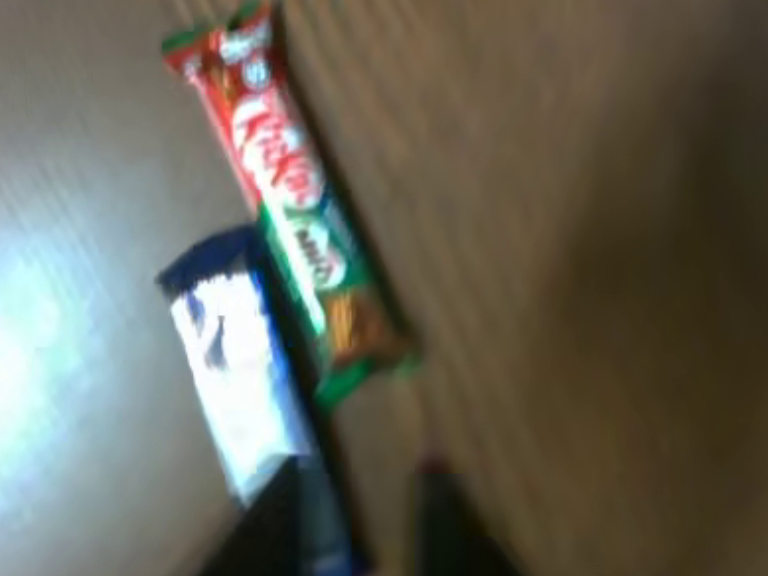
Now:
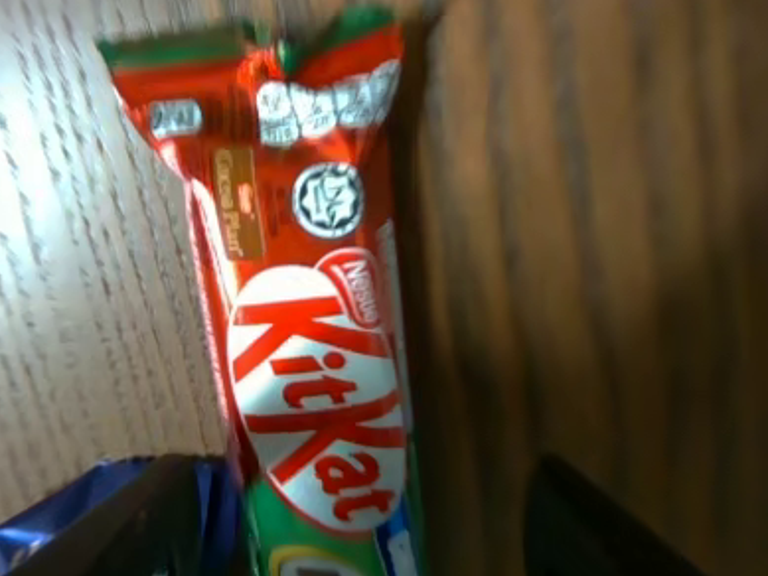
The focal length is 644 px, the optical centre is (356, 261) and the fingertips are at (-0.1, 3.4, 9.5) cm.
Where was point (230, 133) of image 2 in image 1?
[213, 62]
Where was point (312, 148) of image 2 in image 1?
[245, 58]
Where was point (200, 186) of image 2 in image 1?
[207, 84]
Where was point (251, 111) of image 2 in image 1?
[219, 52]
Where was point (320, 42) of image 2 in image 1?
[237, 19]
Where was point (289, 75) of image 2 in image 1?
[228, 34]
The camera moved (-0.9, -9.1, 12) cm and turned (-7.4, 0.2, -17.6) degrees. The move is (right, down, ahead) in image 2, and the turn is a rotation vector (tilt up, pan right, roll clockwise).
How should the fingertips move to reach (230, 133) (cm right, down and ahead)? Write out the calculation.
In image 1: (213, 62)
Lens distortion: small
Corrected for the turn = (213, 62) rotated by (7.4, -0.2, 17.6) degrees = (287, -69)
Shift in y = -69 - 133 = -202 px
Pixels from centre = -69 - 261 = -330 px
Depth = (focal length × move down - pixels from centre × move ahead) / shift = (644 × (-9.1) - (-330) × 12) / (-202) = (-5860.4 - (-3960)) / (-202) = -1900.4 / (-202) = 9.4 cm
Right of the camera = (x - centre x) × depth / focal length = (230 - 356) × 9.4 / 644 = -1.8 cm
Down from the camera = (y - centre y) × depth / focal length = (133 - 261) × 9.4 / 644 = -1.9 cm
From the fingertips = (right, down, depth) - fingertips = (-1.8, -1.9, 9.4) - (-0.1, 3.4, 9.5) = (-1.7, -5.3, -0.1) cm
Would the fingertips close on that exact spot? no
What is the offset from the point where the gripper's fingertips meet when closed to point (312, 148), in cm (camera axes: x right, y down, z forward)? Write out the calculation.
In image 1: (245, 58)
Lens distortion: small
Corrected for the turn = (245, 58) rotated by (7.4, -0.2, 17.6) degrees = (320, -63)
Shift in y = -63 - 148 = -211 px
Pixels from centre = -63 - 261 = -324 px
Depth = (focal length × move down - pixels from centre × move ahead) / shift = (644 × (-9.1) - (-324) × 12) / (-211) = (-5860.4 - (-3888)) / (-211) = -1972.4 / (-211) = 9.3 cm
Right of the camera = (x - centre x) × depth / focal length = (312 - 356) × 9.3 / 644 = -0.6 cm
Down from the camera = (y - centre y) × depth / focal length = (148 - 261) × 9.3 / 644 = -1.6 cm
From the fingertips = (right, down, depth) - fingertips = (-0.6, -1.6, 9.3) - (-0.1, 3.4, 9.5) = (-0.5, -5.0, -0.2) cm
Would the fingertips close on that exact spot? no
